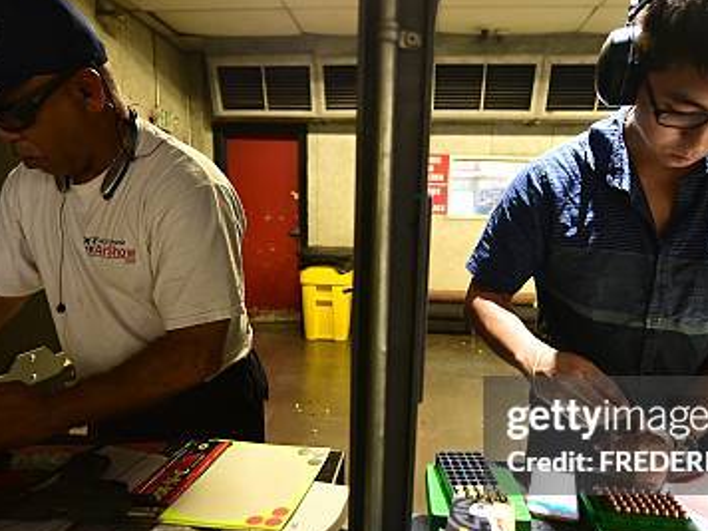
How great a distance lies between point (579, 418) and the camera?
100 centimetres

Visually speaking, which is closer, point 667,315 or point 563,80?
point 667,315

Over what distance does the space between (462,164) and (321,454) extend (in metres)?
4.74

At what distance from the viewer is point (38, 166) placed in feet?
3.57

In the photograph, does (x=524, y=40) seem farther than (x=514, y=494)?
Yes

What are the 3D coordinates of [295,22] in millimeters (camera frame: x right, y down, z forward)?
(-487, -2053, 4800)

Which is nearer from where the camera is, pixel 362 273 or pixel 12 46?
pixel 362 273

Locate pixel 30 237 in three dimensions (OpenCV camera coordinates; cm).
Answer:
(-71, -6, 123)

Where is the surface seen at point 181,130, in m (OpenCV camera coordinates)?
(-1.61, -1.26, 5.26)

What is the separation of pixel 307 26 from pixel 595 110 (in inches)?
106

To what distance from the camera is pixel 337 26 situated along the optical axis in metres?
4.89

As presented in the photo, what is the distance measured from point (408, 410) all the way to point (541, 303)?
763mm

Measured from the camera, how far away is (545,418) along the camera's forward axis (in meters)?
1.09

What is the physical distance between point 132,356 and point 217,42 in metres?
4.83

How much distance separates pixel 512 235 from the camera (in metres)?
1.09

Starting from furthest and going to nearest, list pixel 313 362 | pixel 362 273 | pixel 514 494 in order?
pixel 313 362
pixel 514 494
pixel 362 273

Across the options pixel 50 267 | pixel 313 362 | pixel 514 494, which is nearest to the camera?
pixel 514 494

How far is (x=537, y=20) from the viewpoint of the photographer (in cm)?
450

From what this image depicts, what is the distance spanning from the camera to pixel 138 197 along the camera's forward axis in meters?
1.11

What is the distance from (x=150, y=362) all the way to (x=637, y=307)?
0.95 m

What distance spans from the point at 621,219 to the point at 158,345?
0.93 meters

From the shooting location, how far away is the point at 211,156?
5763 mm

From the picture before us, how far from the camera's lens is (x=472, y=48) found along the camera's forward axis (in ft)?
16.4
